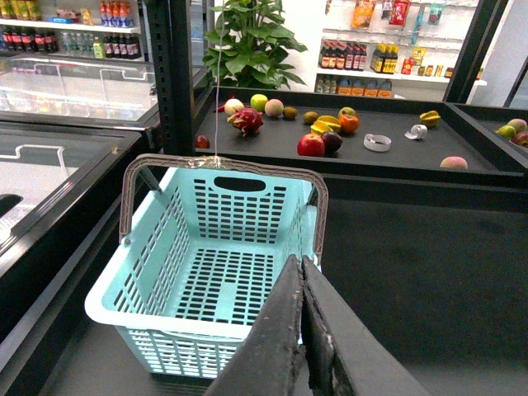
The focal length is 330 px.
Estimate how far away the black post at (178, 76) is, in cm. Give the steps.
Real size ≈ 9.3 cm
Edges: (155, 78), (191, 76)
Size in pixels = √((191 − 155)² + (78 − 76)²) = 36 px
Distance from the camera = focal length × real size ÷ size in pixels = 330 × 9.3 ÷ 36 = 85.3 cm
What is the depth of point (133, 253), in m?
0.482
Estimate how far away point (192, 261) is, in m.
0.712
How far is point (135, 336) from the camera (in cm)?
41.5
